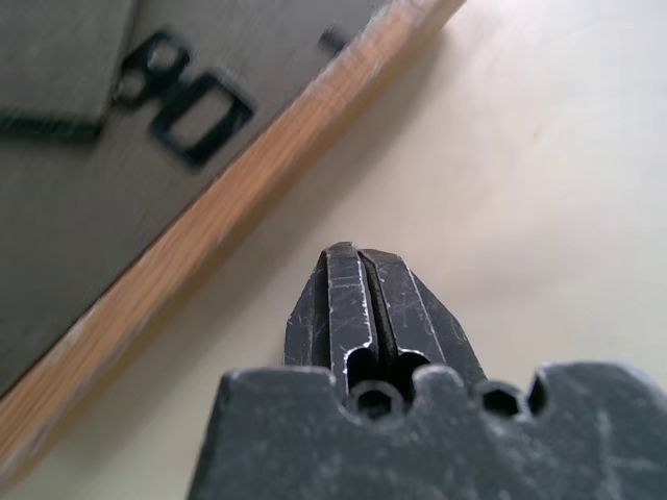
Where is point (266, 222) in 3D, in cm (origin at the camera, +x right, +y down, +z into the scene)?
(-1.7, -0.7, 11.3)

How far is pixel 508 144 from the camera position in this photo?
0.406 feet

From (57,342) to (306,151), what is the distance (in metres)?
0.070

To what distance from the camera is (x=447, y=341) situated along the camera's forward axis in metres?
0.065

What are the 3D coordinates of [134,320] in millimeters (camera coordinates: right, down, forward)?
(-43, 16, 90)

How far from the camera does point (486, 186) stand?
0.121 metres

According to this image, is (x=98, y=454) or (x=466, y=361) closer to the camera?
(x=466, y=361)

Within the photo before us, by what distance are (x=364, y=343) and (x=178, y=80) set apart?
80mm

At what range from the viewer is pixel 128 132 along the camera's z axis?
0.097 metres

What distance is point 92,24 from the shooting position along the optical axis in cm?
9.9

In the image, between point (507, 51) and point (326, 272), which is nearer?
point (326, 272)

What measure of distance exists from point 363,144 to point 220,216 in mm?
51

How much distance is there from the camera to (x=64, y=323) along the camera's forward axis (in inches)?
3.75

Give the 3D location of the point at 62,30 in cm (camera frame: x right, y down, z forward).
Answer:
(-6.5, -5.3, 9.9)

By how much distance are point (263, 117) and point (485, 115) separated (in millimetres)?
70

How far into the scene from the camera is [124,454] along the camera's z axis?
0.108 metres

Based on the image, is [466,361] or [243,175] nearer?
[466,361]

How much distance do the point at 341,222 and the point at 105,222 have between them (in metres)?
0.060

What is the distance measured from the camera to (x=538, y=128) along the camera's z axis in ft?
0.409

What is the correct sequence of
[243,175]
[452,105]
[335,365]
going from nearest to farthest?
[335,365] → [243,175] → [452,105]

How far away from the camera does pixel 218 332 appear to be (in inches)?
4.38

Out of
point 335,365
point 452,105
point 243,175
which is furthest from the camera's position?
point 452,105

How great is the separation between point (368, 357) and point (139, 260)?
5.6cm
